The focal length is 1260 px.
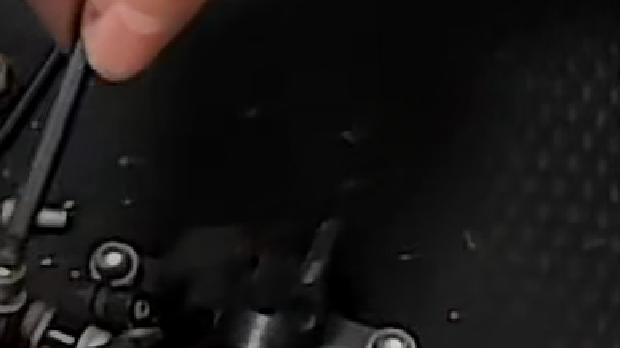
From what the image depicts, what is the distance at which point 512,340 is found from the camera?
340 mm

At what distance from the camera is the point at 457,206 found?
0.349 m

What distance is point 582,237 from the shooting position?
35.0cm

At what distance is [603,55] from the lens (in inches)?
14.44

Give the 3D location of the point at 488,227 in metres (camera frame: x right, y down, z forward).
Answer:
(0.049, 0.015, 0.349)

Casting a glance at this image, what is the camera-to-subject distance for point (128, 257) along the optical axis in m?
0.321

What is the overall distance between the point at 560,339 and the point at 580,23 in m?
0.095

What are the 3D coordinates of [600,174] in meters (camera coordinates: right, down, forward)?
(0.081, 0.000, 0.355)

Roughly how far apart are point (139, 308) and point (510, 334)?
0.336 feet

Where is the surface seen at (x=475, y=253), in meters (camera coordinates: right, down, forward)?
(0.045, 0.022, 0.347)

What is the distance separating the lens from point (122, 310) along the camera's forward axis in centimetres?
30.4

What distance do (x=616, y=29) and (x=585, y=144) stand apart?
40 millimetres

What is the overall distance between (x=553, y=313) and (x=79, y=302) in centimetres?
12.8

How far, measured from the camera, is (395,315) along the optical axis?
340 millimetres

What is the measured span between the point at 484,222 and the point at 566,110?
4.1 cm

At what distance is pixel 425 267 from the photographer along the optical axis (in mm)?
345

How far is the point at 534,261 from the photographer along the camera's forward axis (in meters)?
0.347
